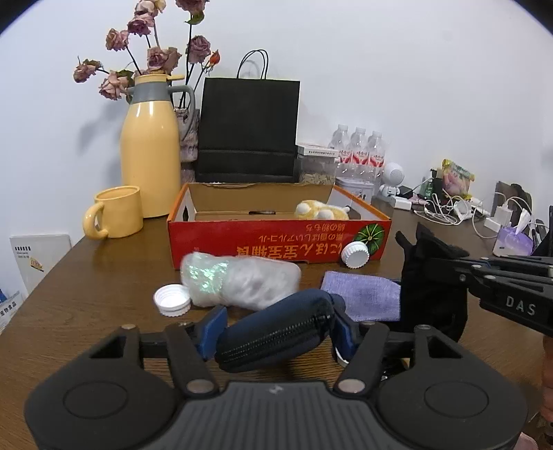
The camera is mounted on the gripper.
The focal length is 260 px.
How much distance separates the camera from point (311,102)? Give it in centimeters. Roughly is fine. I'd estimate 69 cm.
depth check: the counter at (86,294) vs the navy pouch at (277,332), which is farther The counter is more distant.
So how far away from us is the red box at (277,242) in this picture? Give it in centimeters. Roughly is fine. It's about 34 cm away.
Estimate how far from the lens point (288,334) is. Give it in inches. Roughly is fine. Its depth is about 5 in.
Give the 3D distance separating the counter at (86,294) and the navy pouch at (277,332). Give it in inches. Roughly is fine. My estimate is 11 in.
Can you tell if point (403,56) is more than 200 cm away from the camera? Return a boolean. false
